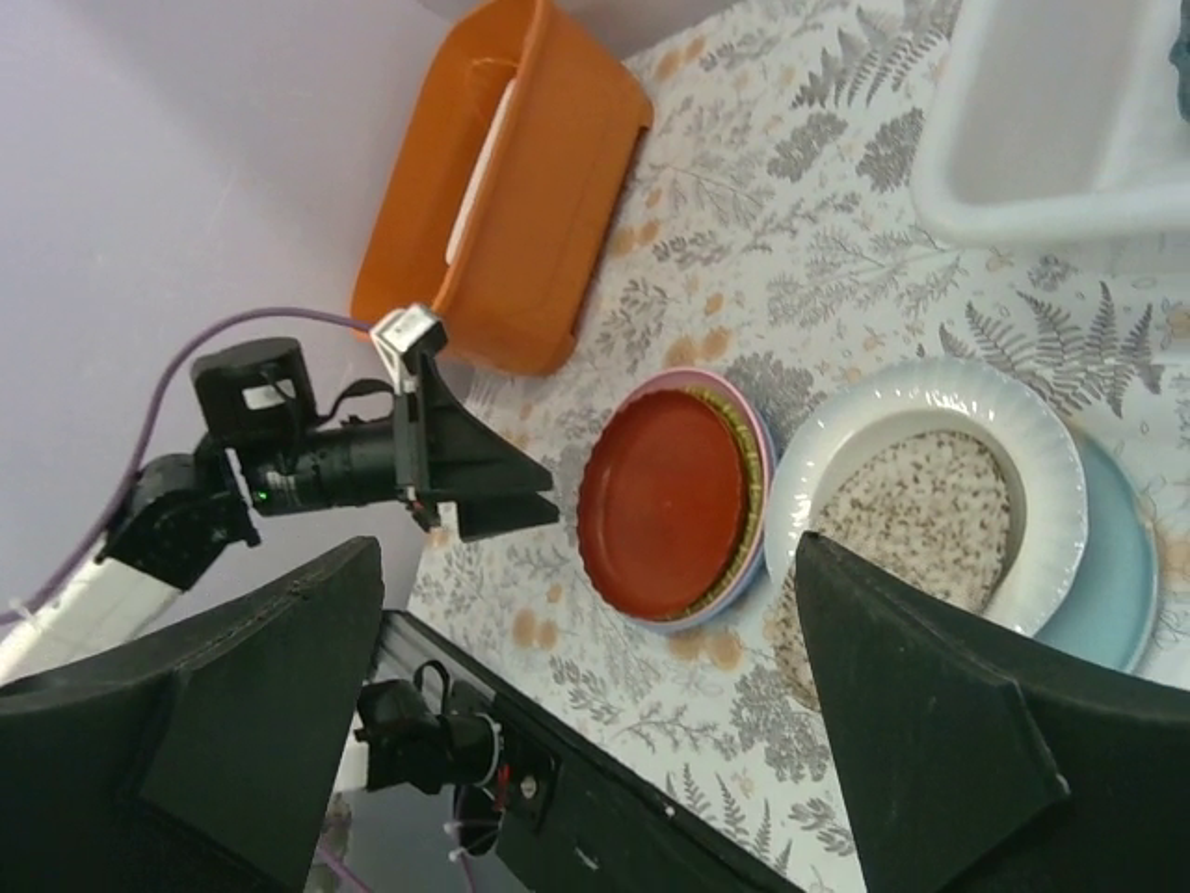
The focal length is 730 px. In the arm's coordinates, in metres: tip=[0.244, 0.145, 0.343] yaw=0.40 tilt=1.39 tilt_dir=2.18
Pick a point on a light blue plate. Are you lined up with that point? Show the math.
Light blue plate: at (1101, 624)
Spot straight below the gripper: (1117, 681)
Gap right in the image ~ 0.003 m
Gap up in the image ~ 0.025 m
Image right, in the arm's axes = (cos(yaw), sin(yaw)) = (cos(0.40), sin(0.40)) = (0.921, 0.389)
Image up, in the arm's axes = (-sin(yaw), cos(yaw)) = (-0.389, 0.921)
Move = gap right * image right + gap up * image up = 0.003 * (0.921, 0.389) + 0.025 * (-0.389, 0.921) = (-0.007, 0.024) m
New position = tip + move = (0.244, 0.145) + (-0.007, 0.024) = (0.237, 0.169) m
Distance to move = sqrt((-0.007)**2 + 0.024**2) = 0.025 m
Lined up (within 0.02 m)? 0.025 >= 0.02, so no
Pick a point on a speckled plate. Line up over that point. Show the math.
Speckled plate: at (912, 399)
Spot straight below the gripper: (1117, 681)
Gap right in the image ~ -0.051 m
Gap up in the image ~ 0.157 m
Image right, in the arm's axes = (cos(yaw), sin(yaw)) = (cos(0.40), sin(0.40)) = (0.921, 0.389)
Image up, in the arm's axes = (-sin(yaw), cos(yaw)) = (-0.389, 0.921)
Move = gap right * image right + gap up * image up = -0.051 * (0.921, 0.389) + 0.157 * (-0.389, 0.921) = (-0.108, 0.125) m
New position = tip + move = (0.244, 0.145) + (-0.108, 0.125) = (0.136, 0.270) m
Distance to move = sqrt((-0.108)**2 + 0.125**2) = 0.165 m
Already lined up (within 0.02 m)? 0.165 >= 0.02, so no
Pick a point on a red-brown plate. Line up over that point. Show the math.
Red-brown plate: at (662, 493)
Spot straight below the gripper: (1117, 681)
Gap right in the image ~ -0.259 m
Gap up in the image ~ 0.161 m
Image right, in the arm's axes = (cos(yaw), sin(yaw)) = (cos(0.40), sin(0.40)) = (0.921, 0.389)
Image up, in the arm's axes = (-sin(yaw), cos(yaw)) = (-0.389, 0.921)
Move = gap right * image right + gap up * image up = -0.259 * (0.921, 0.389) + 0.161 * (-0.389, 0.921) = (-0.301, 0.048) m
New position = tip + move = (0.244, 0.145) + (-0.301, 0.048) = (-0.057, 0.193) m
Distance to move = sqrt((-0.301)**2 + 0.048**2) = 0.305 m
Already lined up (within 0.02 m)? 0.305 >= 0.02, so no
